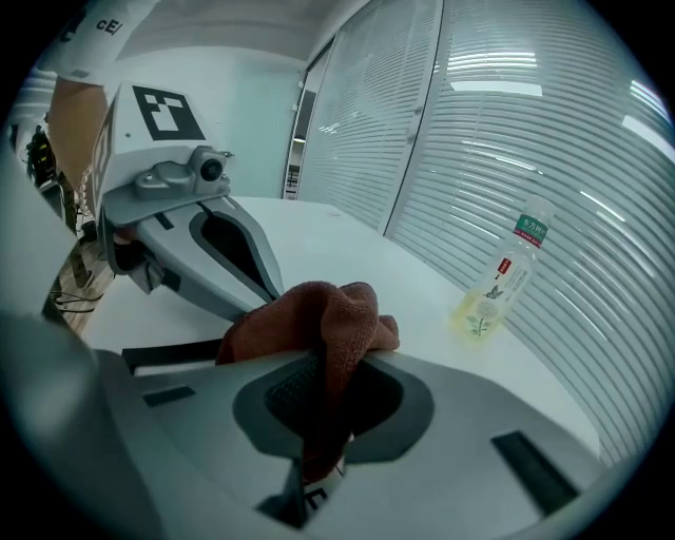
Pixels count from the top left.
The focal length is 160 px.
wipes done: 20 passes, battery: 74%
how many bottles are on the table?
just one
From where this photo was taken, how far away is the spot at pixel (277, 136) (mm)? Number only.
1519
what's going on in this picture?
a gripper is holding a brown cloth over a white table, with another gripper and a bottle of pale yellow liquid nearby.
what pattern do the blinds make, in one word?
stripes
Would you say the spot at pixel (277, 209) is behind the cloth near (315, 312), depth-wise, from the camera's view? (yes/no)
yes
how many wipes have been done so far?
20 passes
